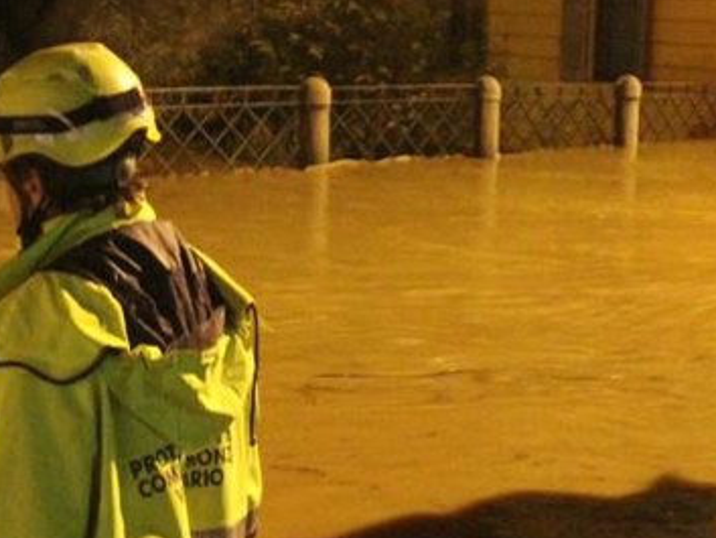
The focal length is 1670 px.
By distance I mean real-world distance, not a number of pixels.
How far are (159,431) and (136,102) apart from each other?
1.69 ft

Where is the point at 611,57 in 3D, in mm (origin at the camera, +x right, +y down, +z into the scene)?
(3613, -3009, 23660)

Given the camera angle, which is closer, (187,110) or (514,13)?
(187,110)

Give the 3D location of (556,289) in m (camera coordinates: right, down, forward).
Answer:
(1.25, 0.13, 10.45)

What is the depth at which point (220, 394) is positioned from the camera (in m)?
2.65

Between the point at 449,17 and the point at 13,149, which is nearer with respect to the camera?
the point at 13,149

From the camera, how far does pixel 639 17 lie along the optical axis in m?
23.1

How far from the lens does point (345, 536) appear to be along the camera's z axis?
571 cm

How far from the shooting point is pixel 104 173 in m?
2.61

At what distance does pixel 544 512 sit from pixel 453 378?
209 cm

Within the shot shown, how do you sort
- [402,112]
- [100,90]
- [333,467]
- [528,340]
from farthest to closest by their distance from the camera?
1. [402,112]
2. [528,340]
3. [333,467]
4. [100,90]

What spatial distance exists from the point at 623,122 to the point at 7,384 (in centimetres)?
1798

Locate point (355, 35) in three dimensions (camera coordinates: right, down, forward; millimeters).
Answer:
(-15, -2602, 18748)

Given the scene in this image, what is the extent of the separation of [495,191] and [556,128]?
5.26m

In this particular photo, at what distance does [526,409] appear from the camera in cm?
747

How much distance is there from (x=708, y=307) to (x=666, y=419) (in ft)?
8.96

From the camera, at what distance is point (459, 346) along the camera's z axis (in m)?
8.77

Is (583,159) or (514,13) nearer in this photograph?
(583,159)

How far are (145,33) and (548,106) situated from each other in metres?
5.31

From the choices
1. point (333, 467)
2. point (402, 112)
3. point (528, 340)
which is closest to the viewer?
point (333, 467)

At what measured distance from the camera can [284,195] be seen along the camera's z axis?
14.7 m

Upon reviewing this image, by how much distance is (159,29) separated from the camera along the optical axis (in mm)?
17621

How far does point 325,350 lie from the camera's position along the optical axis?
8630mm
